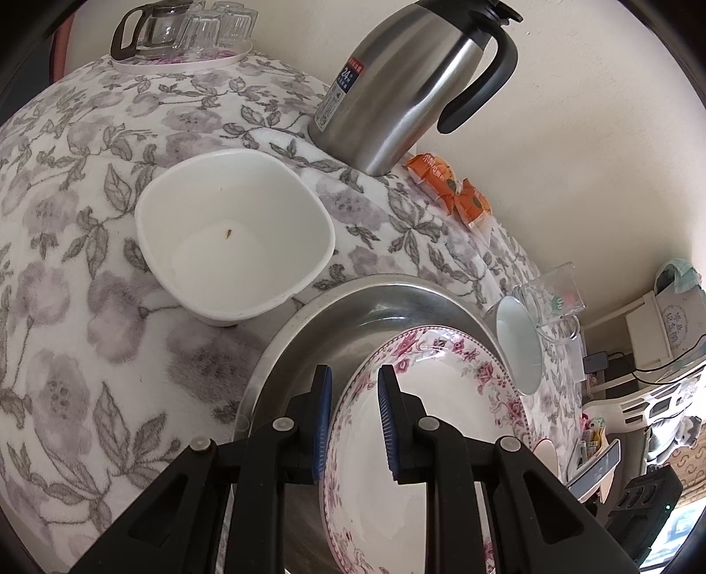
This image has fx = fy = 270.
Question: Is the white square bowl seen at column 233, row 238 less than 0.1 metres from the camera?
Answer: no

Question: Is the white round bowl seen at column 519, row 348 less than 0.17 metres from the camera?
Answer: no

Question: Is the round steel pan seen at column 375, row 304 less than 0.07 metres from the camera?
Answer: no

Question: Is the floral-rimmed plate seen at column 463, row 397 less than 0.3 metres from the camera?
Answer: yes

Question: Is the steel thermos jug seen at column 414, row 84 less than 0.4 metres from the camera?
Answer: yes

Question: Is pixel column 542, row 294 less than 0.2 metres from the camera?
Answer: no

